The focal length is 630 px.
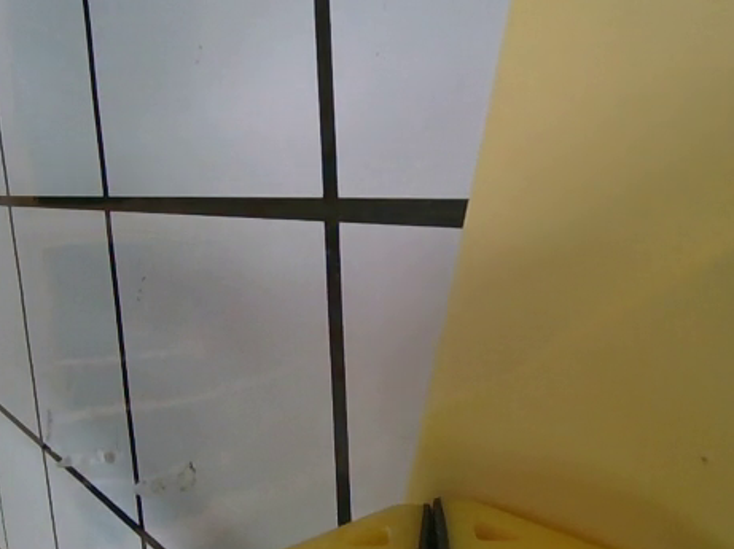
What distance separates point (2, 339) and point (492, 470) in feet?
0.922

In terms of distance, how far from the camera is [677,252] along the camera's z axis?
0.208 feet

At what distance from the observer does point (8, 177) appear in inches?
9.93

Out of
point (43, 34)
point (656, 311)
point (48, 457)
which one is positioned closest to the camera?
point (656, 311)

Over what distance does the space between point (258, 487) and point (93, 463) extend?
11.2cm

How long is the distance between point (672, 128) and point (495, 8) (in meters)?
0.028

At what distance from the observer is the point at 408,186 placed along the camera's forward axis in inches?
3.65

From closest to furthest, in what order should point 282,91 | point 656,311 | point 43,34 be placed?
point 656,311 → point 282,91 → point 43,34

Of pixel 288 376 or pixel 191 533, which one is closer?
pixel 288 376

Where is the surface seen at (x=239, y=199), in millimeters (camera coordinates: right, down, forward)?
(-25, -15, 129)

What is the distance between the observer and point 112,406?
20.0 cm

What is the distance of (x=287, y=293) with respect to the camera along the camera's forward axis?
0.392 feet

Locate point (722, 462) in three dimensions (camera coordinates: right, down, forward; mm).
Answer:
(37, 20, 62)

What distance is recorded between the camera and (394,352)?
9.9 cm

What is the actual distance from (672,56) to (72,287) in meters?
0.200

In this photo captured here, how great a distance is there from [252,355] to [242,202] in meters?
0.031

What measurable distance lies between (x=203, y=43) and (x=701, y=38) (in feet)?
0.328

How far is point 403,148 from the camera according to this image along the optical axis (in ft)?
0.303

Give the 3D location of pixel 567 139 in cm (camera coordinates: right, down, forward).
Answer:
(2.3, -1.6, 7.2)

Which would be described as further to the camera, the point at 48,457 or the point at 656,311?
the point at 48,457

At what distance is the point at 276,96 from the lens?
115 millimetres

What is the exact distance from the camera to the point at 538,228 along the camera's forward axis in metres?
0.076
